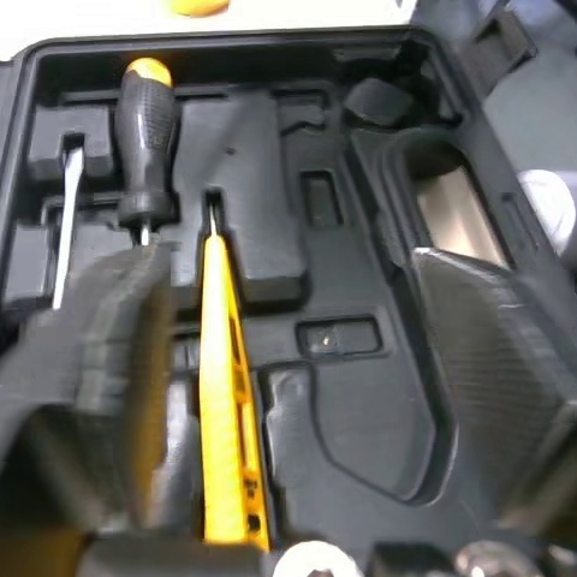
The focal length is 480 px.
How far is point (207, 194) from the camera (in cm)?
19.6
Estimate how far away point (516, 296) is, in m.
0.071
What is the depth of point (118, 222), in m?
0.185
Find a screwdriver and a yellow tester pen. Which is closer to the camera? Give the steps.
Screwdriver: at (144, 114), depth ~ 20.0 cm
Yellow tester pen: at (233, 481), depth ~ 12.3 cm
Compare the depths: 12.3 < 20.0
Closer: yellow tester pen
